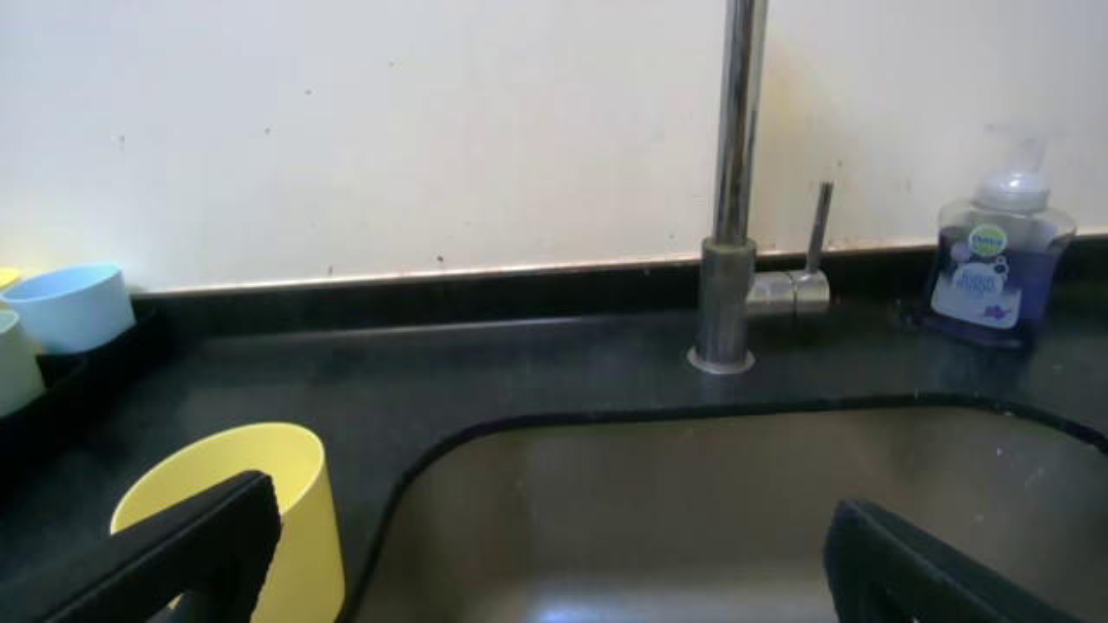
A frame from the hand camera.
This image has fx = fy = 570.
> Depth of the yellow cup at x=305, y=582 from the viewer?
about 8.8 in
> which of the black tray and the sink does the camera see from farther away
the black tray
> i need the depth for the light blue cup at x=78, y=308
about 17.2 in
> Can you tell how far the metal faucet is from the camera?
about 15.4 in
